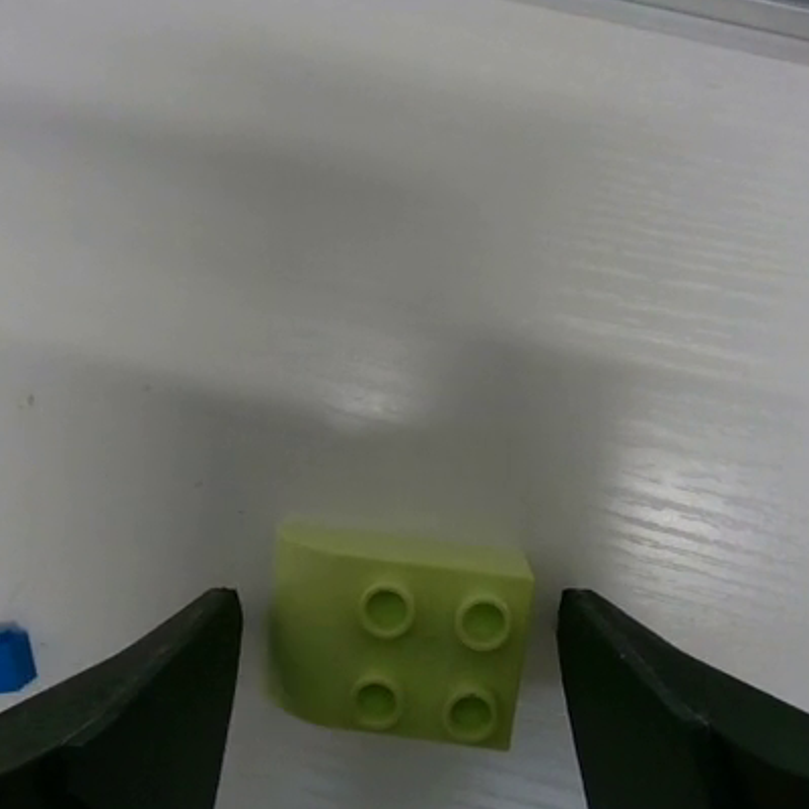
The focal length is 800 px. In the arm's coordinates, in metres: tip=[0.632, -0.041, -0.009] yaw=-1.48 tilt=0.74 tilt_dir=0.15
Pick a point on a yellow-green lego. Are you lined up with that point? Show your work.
Yellow-green lego: at (400, 633)
Going straight down, the gripper lands at: (397, 606)
Offset right in the image ~ 0.002 m
Offset up in the image ~ 0.000 m
Image right, in the arm's axes = (cos(yaw), sin(yaw)) = (cos(-1.48), sin(-1.48)) = (0.091, -0.996)
Image up, in the arm's axes = (-sin(yaw), cos(yaw)) = (0.996, 0.091)
Move = offset right * image right + offset up * image up = 0.002 * (0.091, -0.996) + 0.000 * (0.996, 0.091) = (0.000, -0.002) m
New position = tip + move = (0.632, -0.041) + (0.000, -0.002) = (0.632, -0.043) m
Length of the move = sqrt(0.000**2 + (-0.002)**2) = 0.002 m
Lined up (within 0.02 m)? 0.002 < 0.02, so yes
